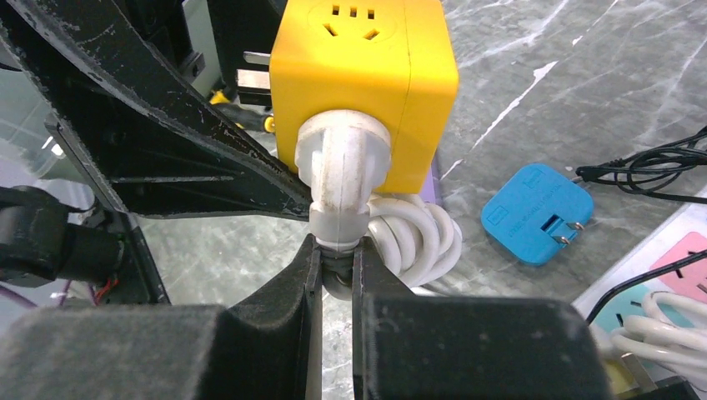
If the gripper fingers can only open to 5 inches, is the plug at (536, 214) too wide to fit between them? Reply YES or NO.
NO

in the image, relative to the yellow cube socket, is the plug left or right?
right

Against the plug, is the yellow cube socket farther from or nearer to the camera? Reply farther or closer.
closer

